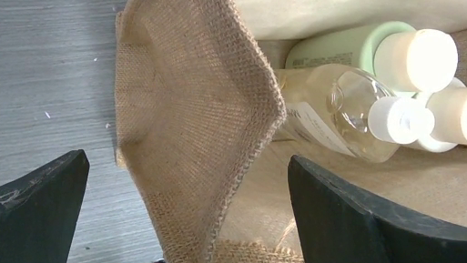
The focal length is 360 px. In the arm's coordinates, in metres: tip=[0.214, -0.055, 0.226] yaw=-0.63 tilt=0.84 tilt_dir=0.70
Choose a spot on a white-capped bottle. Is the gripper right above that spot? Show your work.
White-capped bottle: pixel (340, 109)
Going straight down, the gripper lands at: (134, 120)
Gap right in the image: about 0.135 m
Gap up in the image: about 0.017 m
Image right, in the arm's axes = (cos(yaw), sin(yaw)) = (cos(-0.63), sin(-0.63)) = (0.808, -0.589)
Image up, in the arm's axes = (-sin(yaw), cos(yaw)) = (0.589, 0.808)
Move = gap right * image right + gap up * image up = 0.135 * (0.808, -0.589) + 0.017 * (0.589, 0.808) = (0.119, -0.066) m
Goal = tip + move = (0.214, -0.055) + (0.119, -0.066) = (0.333, -0.121) m
Distance to move = sqrt(0.119^2 + (-0.066)^2) = 0.136 m
Lined up (within 0.02 m)? 0.136 >= 0.02, so no
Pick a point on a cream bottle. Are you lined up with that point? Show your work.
Cream bottle: pixel (411, 61)
Going straight down, the gripper lands at: (134, 120)
Gap right in the image: about 0.182 m
Gap up in the image: about 0.052 m
Image right, in the arm's axes = (cos(yaw), sin(yaw)) = (cos(-0.63), sin(-0.63)) = (0.808, -0.589)
Image up, in the arm's axes = (-sin(yaw), cos(yaw)) = (0.589, 0.808)
Move = gap right * image right + gap up * image up = 0.182 * (0.808, -0.589) + 0.052 * (0.589, 0.808) = (0.178, -0.065) m
Goal = tip + move = (0.214, -0.055) + (0.178, -0.065) = (0.392, -0.120) m
Distance to move = sqrt(0.178^2 + (-0.065)^2) = 0.189 m
Lined up (within 0.02 m)? 0.189 >= 0.02, so no
